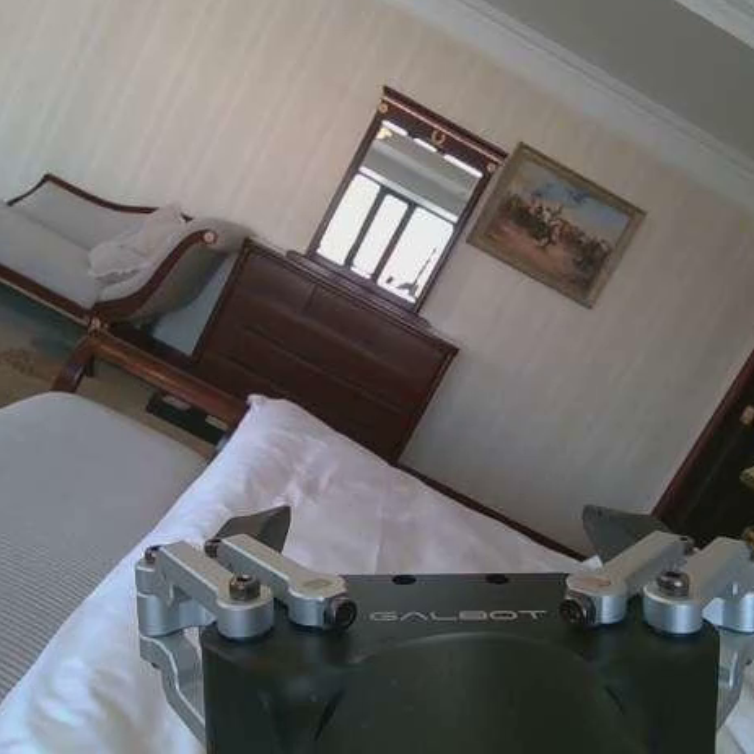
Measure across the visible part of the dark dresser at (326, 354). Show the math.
True size ≈ 113.2 cm
Edges: (216, 301), (427, 404)
Apparent size = √((427 - 216)² + (404 - 301)²) = 235 px
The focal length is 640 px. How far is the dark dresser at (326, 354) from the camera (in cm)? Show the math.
Depth = focal length × true size / apparent size = 640 × 113.2 / 235 = 308.3 cm
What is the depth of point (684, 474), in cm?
362.5
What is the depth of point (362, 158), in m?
3.383
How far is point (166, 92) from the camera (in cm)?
334.8
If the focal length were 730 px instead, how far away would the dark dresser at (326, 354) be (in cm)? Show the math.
Depth = focal length × true size / apparent size = 730 × 113.2 / 235 = 351.6 cm
